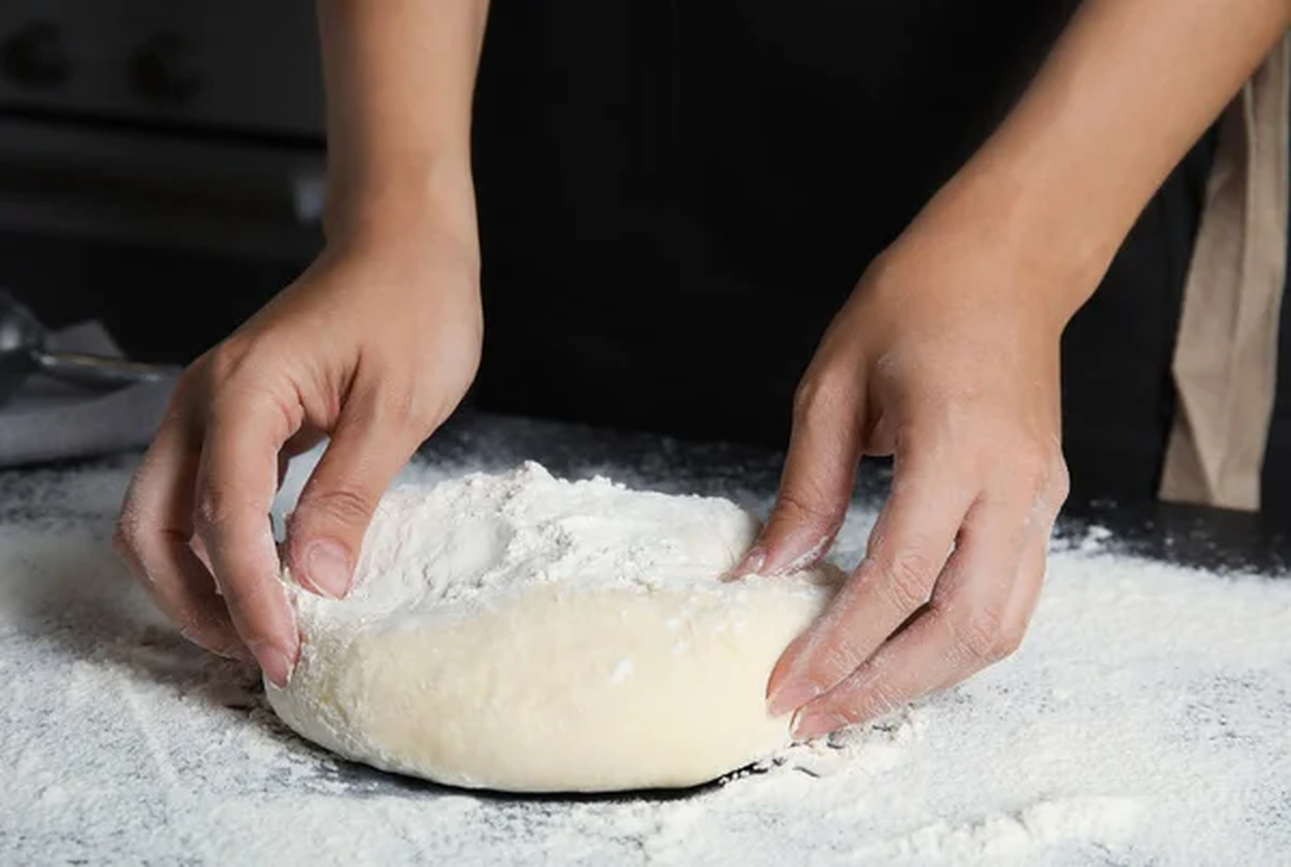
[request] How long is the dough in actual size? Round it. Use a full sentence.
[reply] The actual length of the dough is close to 19 cm.
